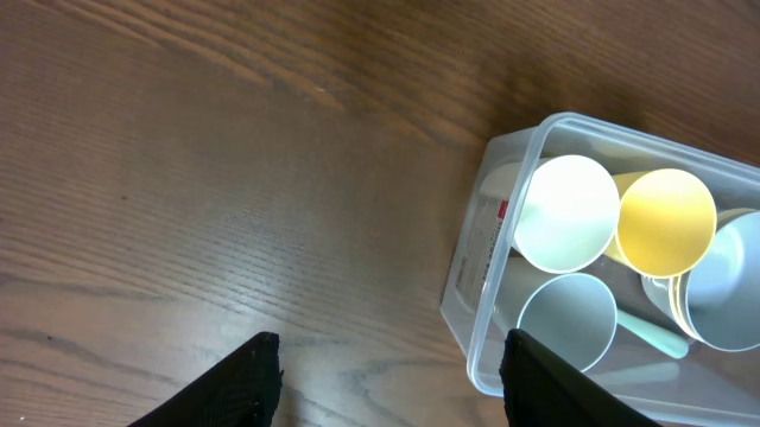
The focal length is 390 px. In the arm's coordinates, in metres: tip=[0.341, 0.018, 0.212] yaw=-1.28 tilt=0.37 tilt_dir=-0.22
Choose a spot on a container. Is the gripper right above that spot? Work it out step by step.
Container: pixel (476, 285)
Spot straight below the gripper: (330, 219)
Offset right in the picture ≈ 0.094 m
Offset up in the picture ≈ -0.035 m
Picture right, in the arm's axes = (cos(yaw), sin(yaw)) = (cos(-1.28), sin(-1.28)) = (0.287, -0.958)
Picture up, in the arm's axes = (-sin(yaw), cos(yaw)) = (0.958, 0.287)
Move = offset right × picture right + offset up × picture up = 0.094 × (0.287, -0.958) + (-0.035) × (0.958, 0.287) = (-0.007, -0.100) m
Goal = tip + move = (0.341, 0.018) + (-0.007, -0.100) = (0.334, -0.082) m
Length of the move = √((-0.007)² + (-0.100)²) = 0.100 m
Lined up (within 0.02 m)? 0.100 ≥ 0.02, so no
